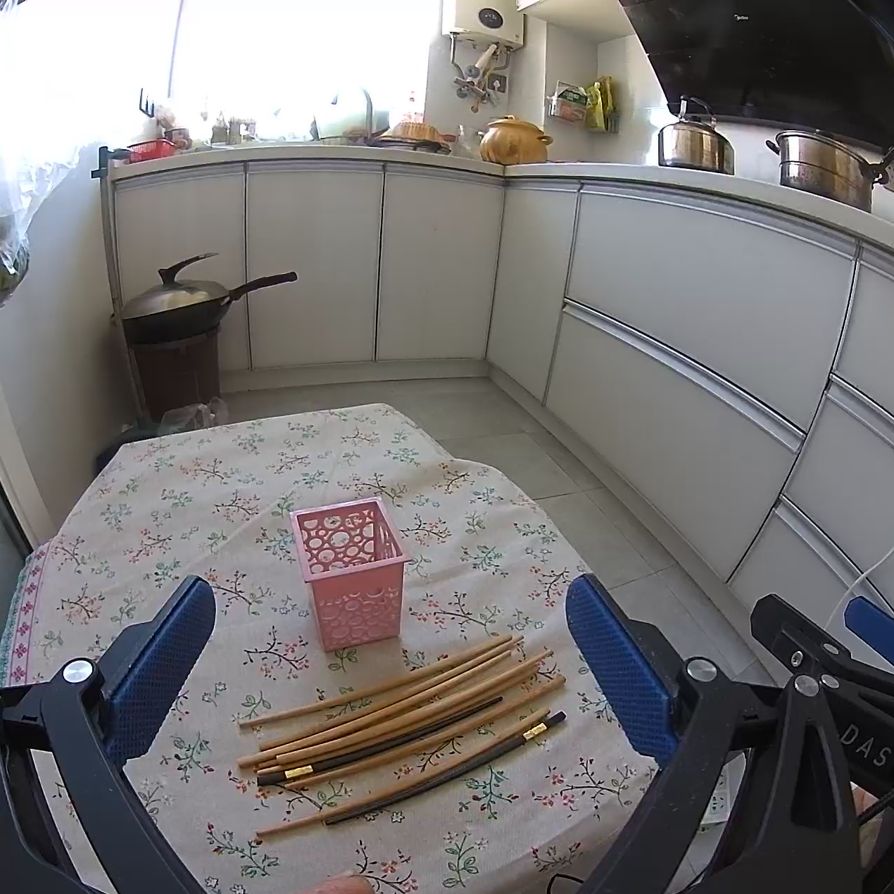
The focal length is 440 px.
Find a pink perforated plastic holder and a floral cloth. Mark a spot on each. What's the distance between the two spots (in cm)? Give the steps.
Pink perforated plastic holder: pixel (348, 545), depth ≈ 36.4 cm
Floral cloth: pixel (203, 503), depth ≈ 47.6 cm
Offset across the image ≈ 18.7 cm
Depth offset = 47.6 - 36.4 = 11.2 cm
Straight-line distance = sqrt(offset across the image^2 + depth offset^2) = sqrt(18.7^2 + 11.2^2) = 21.8 cm
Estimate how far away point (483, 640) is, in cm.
35.2
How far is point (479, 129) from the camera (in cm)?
144.9
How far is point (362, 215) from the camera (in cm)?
112.6
